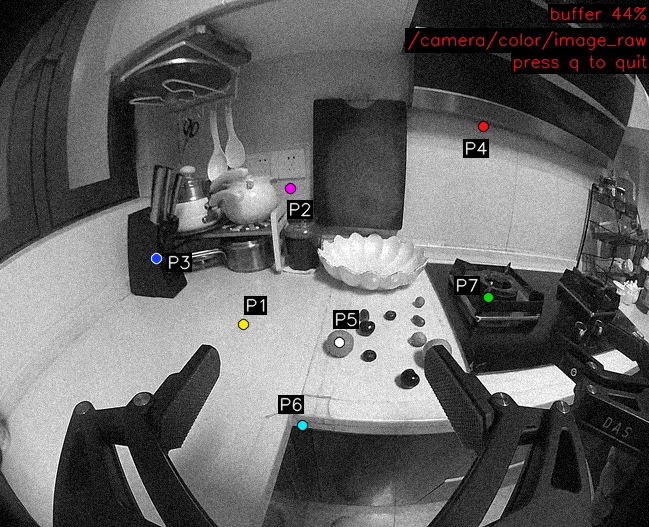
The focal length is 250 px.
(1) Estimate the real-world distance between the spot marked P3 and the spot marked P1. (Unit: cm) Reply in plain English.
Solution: approx 28.0 cm
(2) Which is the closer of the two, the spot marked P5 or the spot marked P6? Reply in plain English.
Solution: The spot marked P6, it seems.
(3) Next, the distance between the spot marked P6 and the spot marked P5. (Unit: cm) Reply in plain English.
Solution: Somewhere around 14.1 cm.
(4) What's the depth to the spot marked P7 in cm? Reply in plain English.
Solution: Its depth is about 46.5 cm.
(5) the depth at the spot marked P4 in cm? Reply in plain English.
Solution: That's 54.0 cm.
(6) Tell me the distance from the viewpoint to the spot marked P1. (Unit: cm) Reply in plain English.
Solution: Looks like 47.5 cm.
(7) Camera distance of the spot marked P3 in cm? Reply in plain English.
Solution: Maybe 50.7 cm.
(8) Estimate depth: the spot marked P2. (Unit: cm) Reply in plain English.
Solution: Looks like 74.2 cm.
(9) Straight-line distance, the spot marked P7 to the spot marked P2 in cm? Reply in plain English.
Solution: I'd say 62.9 cm.
